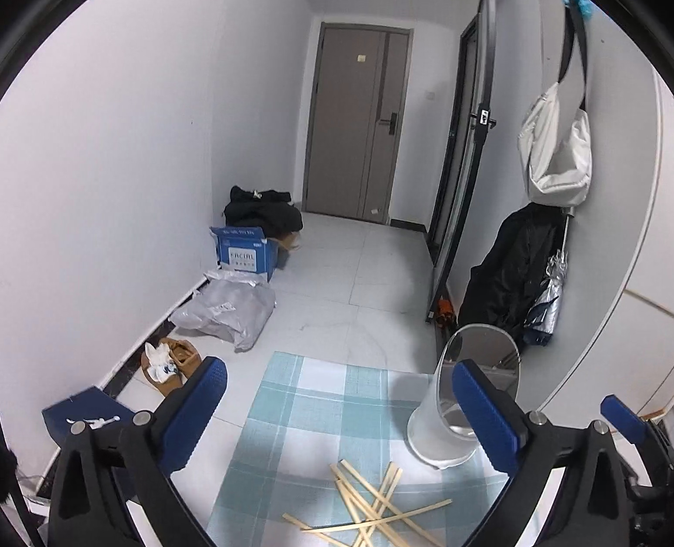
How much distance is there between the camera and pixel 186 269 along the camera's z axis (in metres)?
1.08

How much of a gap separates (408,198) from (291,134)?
1228 millimetres

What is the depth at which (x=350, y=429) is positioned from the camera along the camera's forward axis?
0.33 metres

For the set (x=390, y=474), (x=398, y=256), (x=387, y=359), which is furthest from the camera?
(x=398, y=256)

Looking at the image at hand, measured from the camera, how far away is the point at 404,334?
46.39 inches

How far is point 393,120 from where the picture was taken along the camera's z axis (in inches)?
82.66

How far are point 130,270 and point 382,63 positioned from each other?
246.4 centimetres

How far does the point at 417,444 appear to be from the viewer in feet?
0.95

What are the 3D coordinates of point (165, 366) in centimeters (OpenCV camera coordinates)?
(-54.9, 29.2, 69.4)

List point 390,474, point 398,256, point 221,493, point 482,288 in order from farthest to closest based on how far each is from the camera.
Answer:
point 398,256 → point 482,288 → point 390,474 → point 221,493

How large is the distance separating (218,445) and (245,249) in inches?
37.24

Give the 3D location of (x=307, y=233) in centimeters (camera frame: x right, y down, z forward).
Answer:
(-23.7, -31.9, 212.0)

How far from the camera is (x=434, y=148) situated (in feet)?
7.00

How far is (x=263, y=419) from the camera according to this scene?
1.079 ft

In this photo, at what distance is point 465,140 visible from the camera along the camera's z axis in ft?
4.29

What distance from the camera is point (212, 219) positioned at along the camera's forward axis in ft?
4.02

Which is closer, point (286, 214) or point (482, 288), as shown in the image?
point (482, 288)

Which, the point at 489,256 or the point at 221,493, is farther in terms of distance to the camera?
the point at 489,256

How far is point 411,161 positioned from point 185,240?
2.01 meters

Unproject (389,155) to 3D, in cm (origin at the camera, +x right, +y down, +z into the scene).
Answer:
(48.2, -108.5, 226.7)

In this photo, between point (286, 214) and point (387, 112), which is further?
point (387, 112)

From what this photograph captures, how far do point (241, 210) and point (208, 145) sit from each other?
0.37m

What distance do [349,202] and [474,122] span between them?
1790mm
